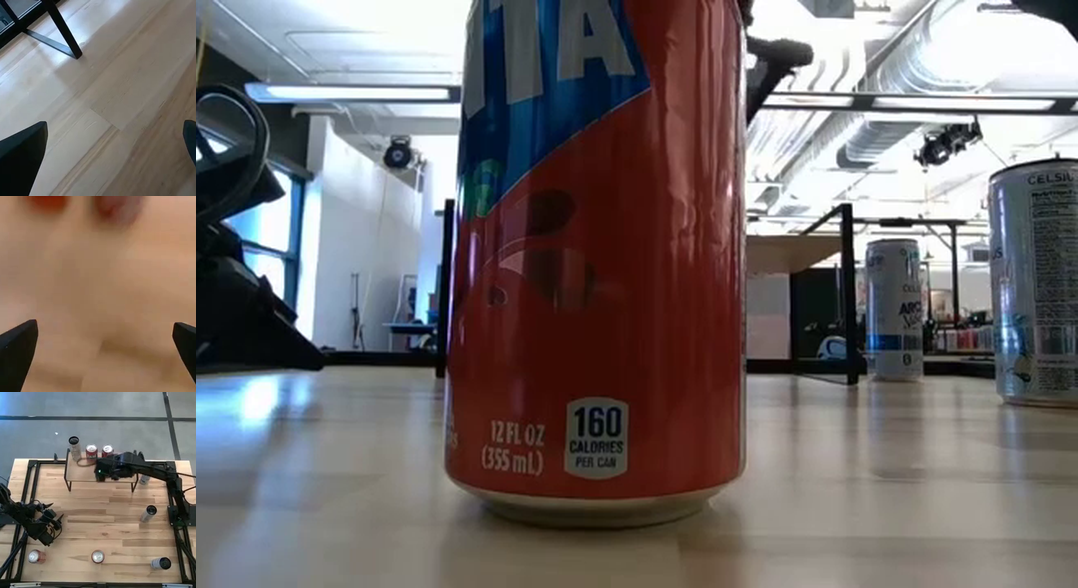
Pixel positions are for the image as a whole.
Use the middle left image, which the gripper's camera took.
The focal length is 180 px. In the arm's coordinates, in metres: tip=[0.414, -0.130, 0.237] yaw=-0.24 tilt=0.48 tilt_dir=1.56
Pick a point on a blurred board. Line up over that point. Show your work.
Blurred board: pixel (95, 280)
Where the gripper would land: (114, 321)
Error right in the picture ≈ -0.038 m
Error up in the picture ≈ 0.078 m
Picture right, in the arm's axes = (cos(yaw), sin(yaw)) = (cos(-0.24), sin(-0.24)) = (0.971, -0.238)
Picture up, in the arm's axes = (-sin(yaw), cos(yaw)) = (0.238, 0.971)
Move = error right * picture right + error up * picture up = -0.038 * (0.971, -0.238) + 0.078 * (0.238, 0.971) = (-0.018, 0.085) m
Target = tip + move = (0.414, -0.130) + (-0.018, 0.085) = (0.396, -0.045) m
Distance to move = sqrt((-0.018)^2 + 0.085^2) = 0.087 m
Lined up before the move (within 0.02 m)? 0.087 >= 0.02, so no
